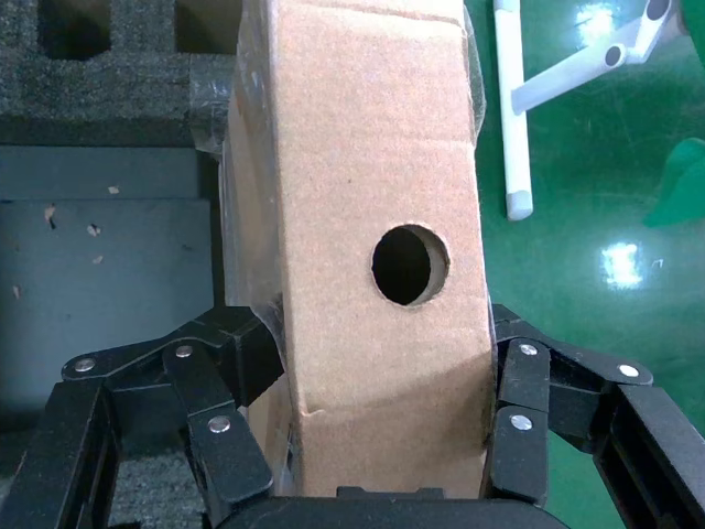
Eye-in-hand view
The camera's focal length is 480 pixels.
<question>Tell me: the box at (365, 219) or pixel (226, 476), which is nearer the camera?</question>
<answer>Pixel (226, 476)</answer>
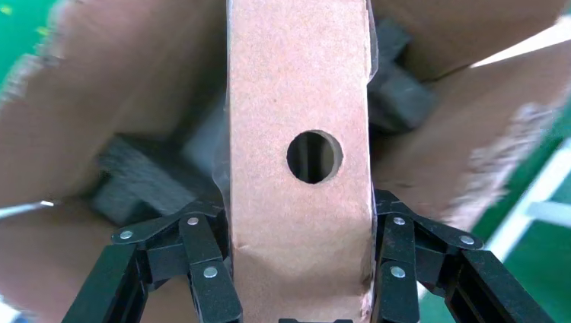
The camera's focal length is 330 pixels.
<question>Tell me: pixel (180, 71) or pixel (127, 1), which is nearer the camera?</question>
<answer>Pixel (127, 1)</answer>
